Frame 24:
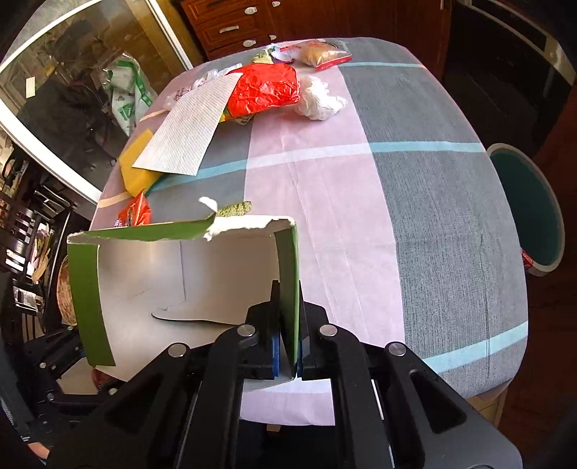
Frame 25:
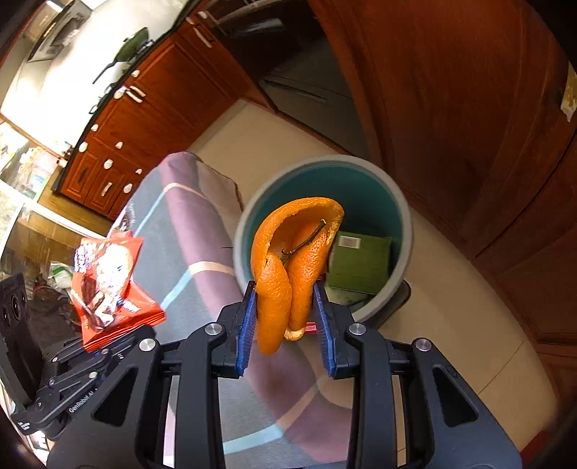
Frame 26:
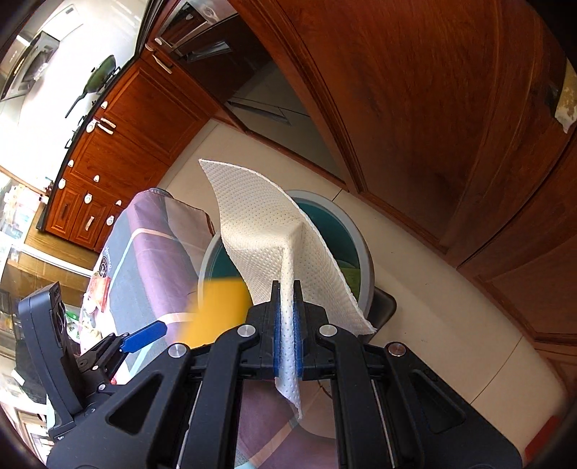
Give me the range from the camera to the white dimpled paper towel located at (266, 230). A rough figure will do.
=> 0.13 m.
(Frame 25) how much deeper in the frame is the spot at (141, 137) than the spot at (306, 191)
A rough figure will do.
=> Close to 0.71 m.
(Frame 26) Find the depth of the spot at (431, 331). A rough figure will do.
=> About 0.45 m from the camera.
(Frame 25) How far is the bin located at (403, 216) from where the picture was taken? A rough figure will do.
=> Close to 0.22 m.
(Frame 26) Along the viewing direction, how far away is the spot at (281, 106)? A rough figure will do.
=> Around 0.43 m.
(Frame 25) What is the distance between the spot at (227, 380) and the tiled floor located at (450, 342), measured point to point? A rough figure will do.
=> The distance is about 0.57 m.
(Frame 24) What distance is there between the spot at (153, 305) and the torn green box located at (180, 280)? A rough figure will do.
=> About 0.03 m apart.
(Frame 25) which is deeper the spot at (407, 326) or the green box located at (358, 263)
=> I'd go with the spot at (407, 326).
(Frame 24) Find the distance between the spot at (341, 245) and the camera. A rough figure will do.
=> I'd say 0.17 m.
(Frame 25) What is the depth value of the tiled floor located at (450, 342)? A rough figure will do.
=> It's roughly 0.42 m from the lens.
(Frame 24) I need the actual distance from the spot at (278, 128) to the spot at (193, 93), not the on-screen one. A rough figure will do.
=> Roughly 0.14 m.
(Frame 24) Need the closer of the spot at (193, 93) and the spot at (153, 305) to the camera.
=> I'd say the spot at (153, 305).
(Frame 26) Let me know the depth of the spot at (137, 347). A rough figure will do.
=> Maybe 0.16 m.
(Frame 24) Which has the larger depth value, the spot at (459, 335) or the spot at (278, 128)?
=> The spot at (278, 128) sits farther back.
